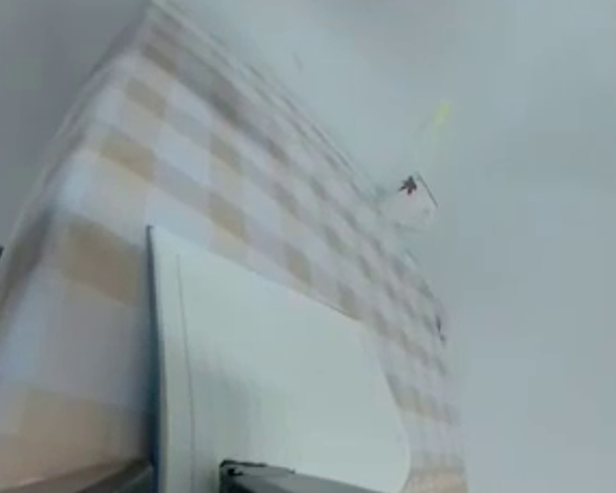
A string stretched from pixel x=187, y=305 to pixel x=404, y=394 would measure 28.7 cm.
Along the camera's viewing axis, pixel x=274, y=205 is 27.5 cm out.
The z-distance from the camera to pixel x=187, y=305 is 13.5 cm.
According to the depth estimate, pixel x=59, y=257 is 9.8 cm from the camera.
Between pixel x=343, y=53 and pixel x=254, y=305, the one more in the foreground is pixel x=254, y=305.
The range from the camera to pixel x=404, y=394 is 33.8 cm.
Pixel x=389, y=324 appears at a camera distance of 38.5 cm.
